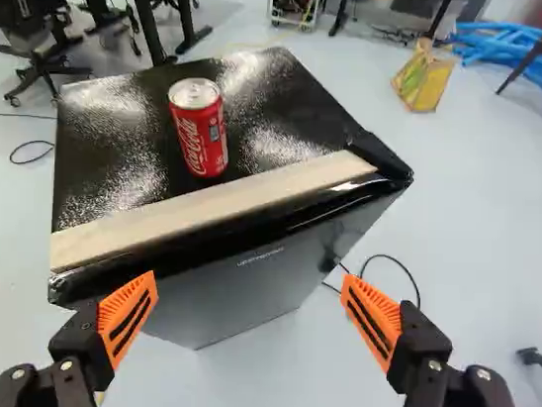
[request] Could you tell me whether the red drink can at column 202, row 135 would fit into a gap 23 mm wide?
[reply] no
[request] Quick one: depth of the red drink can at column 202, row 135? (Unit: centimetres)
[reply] 26.7 cm
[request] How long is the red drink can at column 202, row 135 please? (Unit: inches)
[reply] 4.5 in
